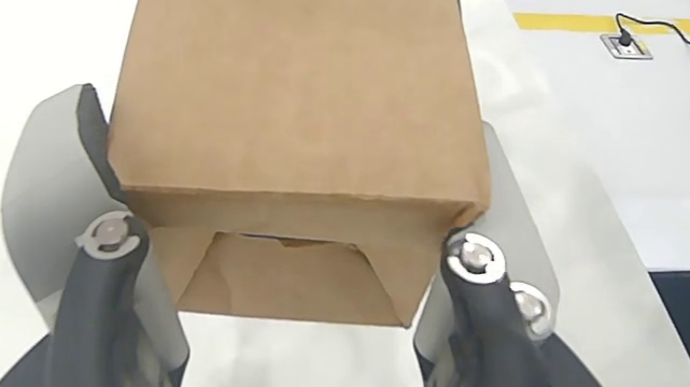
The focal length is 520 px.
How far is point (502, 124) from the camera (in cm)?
42.3
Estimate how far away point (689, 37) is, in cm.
157.4
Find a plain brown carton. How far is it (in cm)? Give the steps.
Position in the image: (296, 146)
Opposite edges: (114, 103), (481, 126)
Size in pixels = √((481 - 114)² + (126 - 103)²) = 368 px
Physical size ≈ 7.7 cm
Distance from the camera = focal length · physical size / size in pixels = 520 · 7.7 / 368 = 10.9 cm
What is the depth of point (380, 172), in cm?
10.0
